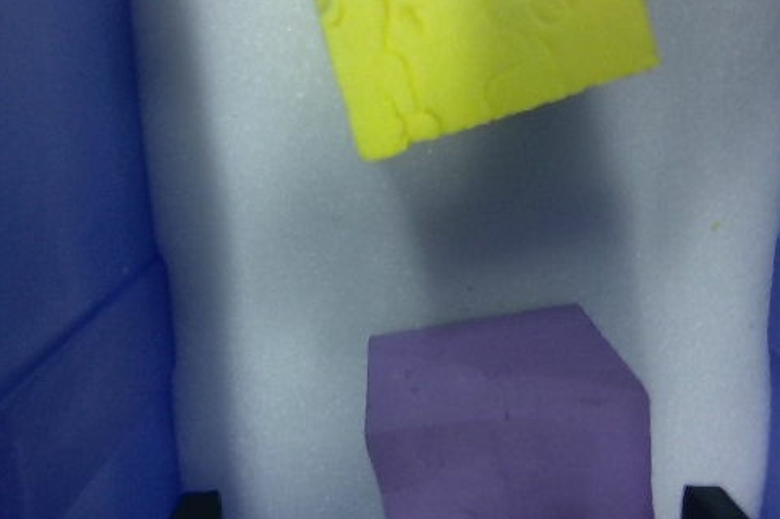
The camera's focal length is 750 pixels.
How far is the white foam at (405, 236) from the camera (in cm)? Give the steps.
Physical size ≈ 14.3 cm
Edge pixels: (161, 236), (774, 236)
Size in the image = 774 - 161 = 613 px
Distance = focal length * physical size / size in the image = 750 * 14.3 / 613 = 17.5 cm
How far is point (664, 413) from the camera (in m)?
0.182
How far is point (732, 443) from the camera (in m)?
0.185
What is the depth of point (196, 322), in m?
0.181
